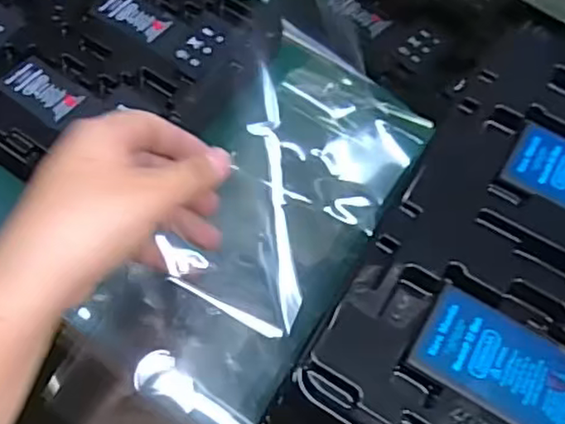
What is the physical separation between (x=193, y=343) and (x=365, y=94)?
22.6cm

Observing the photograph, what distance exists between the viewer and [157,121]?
330 mm

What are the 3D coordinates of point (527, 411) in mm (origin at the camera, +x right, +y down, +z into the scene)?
(82, 69, 235)

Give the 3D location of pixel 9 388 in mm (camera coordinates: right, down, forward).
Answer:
(-116, 75, 259)

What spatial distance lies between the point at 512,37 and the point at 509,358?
39.8 centimetres

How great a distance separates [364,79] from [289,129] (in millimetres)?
80

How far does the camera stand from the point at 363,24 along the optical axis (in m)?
0.55

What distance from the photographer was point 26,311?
0.820 ft

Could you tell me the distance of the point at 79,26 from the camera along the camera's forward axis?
0.46 m

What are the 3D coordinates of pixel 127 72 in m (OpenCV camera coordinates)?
(-0.110, -0.098, 0.448)

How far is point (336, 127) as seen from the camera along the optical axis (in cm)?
47.4

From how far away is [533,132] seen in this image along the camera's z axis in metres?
0.31

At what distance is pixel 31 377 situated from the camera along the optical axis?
27.6 cm

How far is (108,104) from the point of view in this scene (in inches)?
17.13

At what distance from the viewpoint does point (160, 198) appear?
0.959 feet
